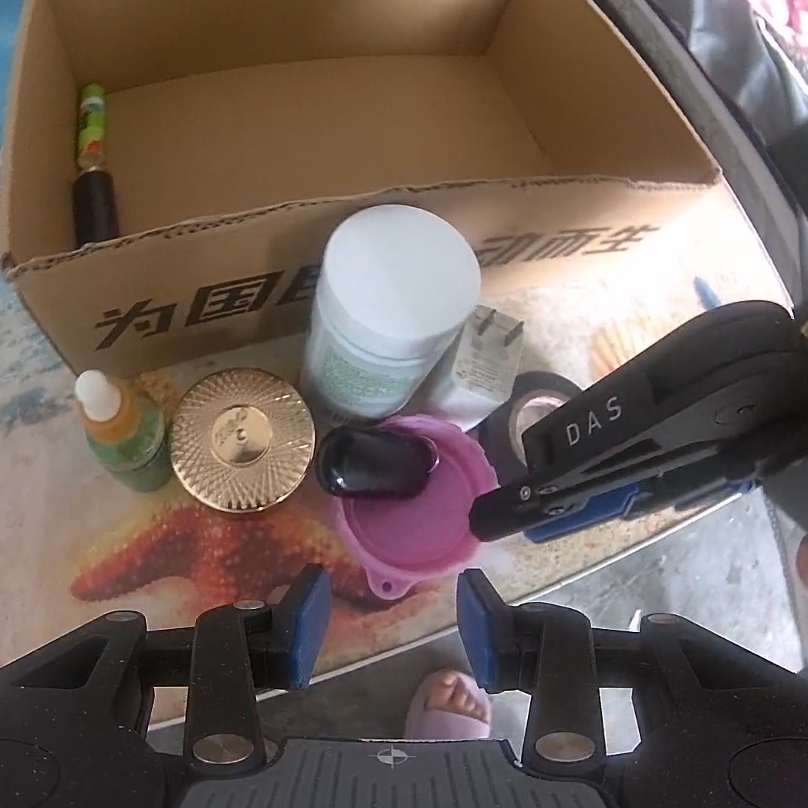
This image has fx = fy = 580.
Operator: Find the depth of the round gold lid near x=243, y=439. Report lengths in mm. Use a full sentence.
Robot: The z-distance from the camera to the round gold lid near x=243, y=439 is 212 millimeters.
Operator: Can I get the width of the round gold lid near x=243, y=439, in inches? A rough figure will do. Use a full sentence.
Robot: The estimated width of the round gold lid near x=243, y=439 is 2 inches.
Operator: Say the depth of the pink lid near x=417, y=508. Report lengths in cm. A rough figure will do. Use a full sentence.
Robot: From where the picture was taken, the pink lid near x=417, y=508 is about 25 centimeters away.
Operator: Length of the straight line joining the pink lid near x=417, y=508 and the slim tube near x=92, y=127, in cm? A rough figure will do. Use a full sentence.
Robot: The straight-line distance between the pink lid near x=417, y=508 and the slim tube near x=92, y=127 is 28 centimeters.
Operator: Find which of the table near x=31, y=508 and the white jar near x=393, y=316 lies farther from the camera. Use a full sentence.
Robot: Between the table near x=31, y=508 and the white jar near x=393, y=316, the greater distance from the camera belongs to the table.
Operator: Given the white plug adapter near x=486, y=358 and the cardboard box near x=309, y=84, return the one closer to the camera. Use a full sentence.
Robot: Between the white plug adapter near x=486, y=358 and the cardboard box near x=309, y=84, the one more in the foreground is the white plug adapter.
